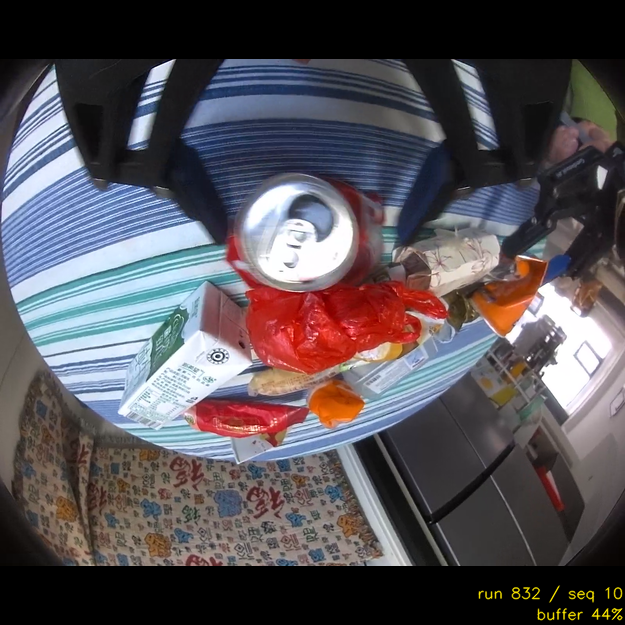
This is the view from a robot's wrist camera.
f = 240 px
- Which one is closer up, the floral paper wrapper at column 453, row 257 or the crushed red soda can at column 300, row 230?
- Between the floral paper wrapper at column 453, row 257 and the crushed red soda can at column 300, row 230, the one that comes first in depth is the crushed red soda can.
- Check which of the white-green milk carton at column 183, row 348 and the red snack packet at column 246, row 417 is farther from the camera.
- Comparing the red snack packet at column 246, row 417 and the white-green milk carton at column 183, row 348, the more distant object is the red snack packet.
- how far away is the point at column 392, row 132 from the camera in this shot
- The point at column 392, row 132 lies at roughly 11.4 centimeters from the camera.
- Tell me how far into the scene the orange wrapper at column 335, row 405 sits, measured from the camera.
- The z-distance from the camera to the orange wrapper at column 335, row 405 is 17.4 centimeters.
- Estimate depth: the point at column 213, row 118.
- Measured from the camera, the point at column 213, row 118 is 8.4 centimeters away.
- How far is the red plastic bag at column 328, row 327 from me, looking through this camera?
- From the viewpoint of this photo, the red plastic bag at column 328, row 327 is 10.3 centimeters away.
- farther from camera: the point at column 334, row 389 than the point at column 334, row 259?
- yes
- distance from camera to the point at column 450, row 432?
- Along the camera's viewing axis, the point at column 450, row 432 is 90.9 centimeters out.
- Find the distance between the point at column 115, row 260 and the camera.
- The distance from the camera to the point at column 115, row 260 is 10.8 centimeters.
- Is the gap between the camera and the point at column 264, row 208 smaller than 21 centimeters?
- yes
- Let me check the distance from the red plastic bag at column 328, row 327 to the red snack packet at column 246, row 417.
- The red plastic bag at column 328, row 327 and the red snack packet at column 246, row 417 are 14.8 centimeters apart.
